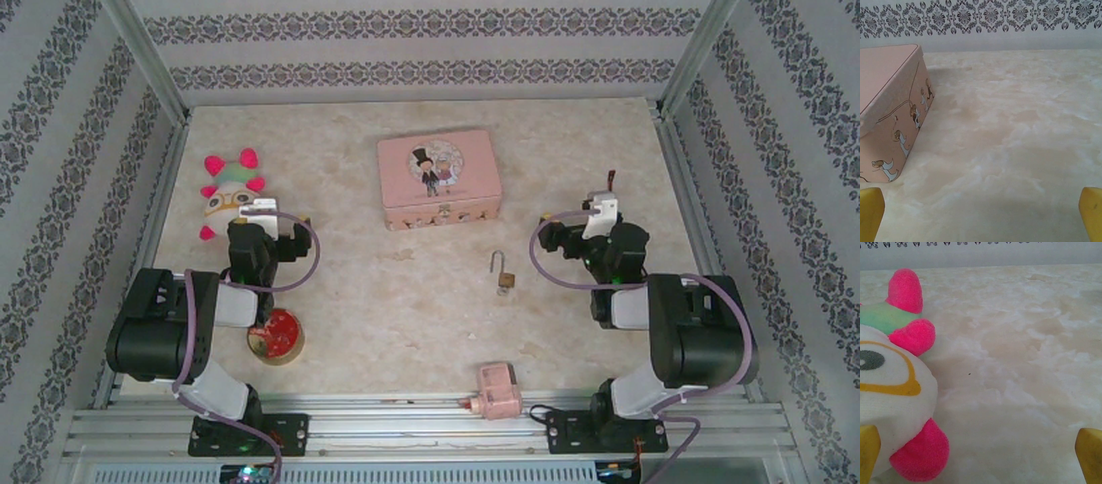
Please tell me the depth of the plush toy at (868, 368) as seen from the camera. (in cm) No need to be exact. Answer: Around 12 centimeters.
What depth does the camera see the spot at (971, 312) at? (in cm) No need to be exact. Answer: Around 29 centimeters.
Does the camera see the spot at (994, 466) at a greater distance than the spot at (952, 377)? Answer yes or no. Answer: No.
Work out how far the spot at (874, 334) is from the camera's viewpoint. (in cm) No need to be exact. Answer: Around 15 centimeters.
